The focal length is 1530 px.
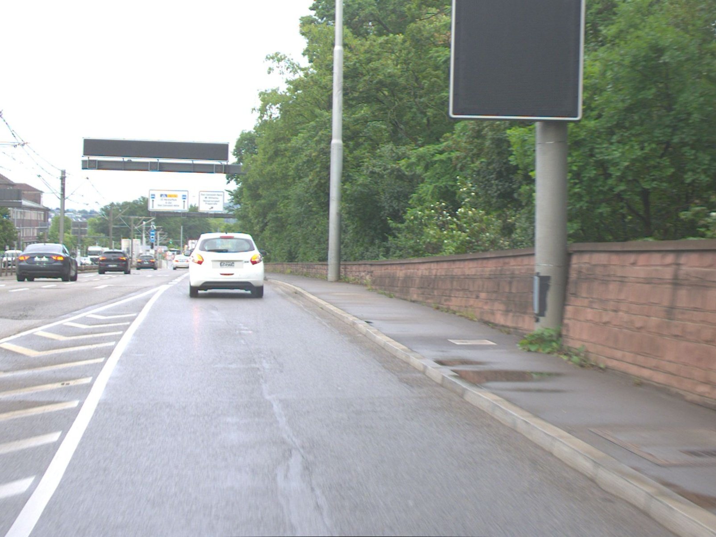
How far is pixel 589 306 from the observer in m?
16.9

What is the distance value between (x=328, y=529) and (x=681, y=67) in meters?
17.1

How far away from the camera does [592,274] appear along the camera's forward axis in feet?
55.6

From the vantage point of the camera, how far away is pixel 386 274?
134 ft

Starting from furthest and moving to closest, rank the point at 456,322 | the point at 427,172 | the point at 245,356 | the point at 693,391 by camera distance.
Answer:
the point at 427,172 > the point at 456,322 > the point at 245,356 > the point at 693,391

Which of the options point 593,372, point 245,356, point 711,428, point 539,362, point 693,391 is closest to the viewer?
point 711,428

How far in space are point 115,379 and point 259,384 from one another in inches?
59.5

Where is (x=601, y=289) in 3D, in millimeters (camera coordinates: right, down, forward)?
(2588, 221, 16324)

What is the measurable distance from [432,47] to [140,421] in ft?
140

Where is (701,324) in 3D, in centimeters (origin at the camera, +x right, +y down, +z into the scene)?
(286, 47, 1281)

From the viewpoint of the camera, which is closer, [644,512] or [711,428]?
[644,512]

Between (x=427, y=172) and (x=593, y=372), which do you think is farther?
(x=427, y=172)

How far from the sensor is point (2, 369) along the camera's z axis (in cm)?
1642

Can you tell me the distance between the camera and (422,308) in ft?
87.5

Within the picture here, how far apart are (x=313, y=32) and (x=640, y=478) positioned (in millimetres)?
69794

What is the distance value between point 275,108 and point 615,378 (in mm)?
54165

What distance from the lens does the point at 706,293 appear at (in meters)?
12.8

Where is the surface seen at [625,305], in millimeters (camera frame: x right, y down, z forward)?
(2675, 367, 15345)

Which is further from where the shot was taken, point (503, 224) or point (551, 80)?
point (503, 224)

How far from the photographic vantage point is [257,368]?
54.4 ft

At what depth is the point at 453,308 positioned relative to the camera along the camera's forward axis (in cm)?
2642

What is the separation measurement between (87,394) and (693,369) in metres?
5.44

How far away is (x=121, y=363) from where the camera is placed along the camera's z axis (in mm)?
17114
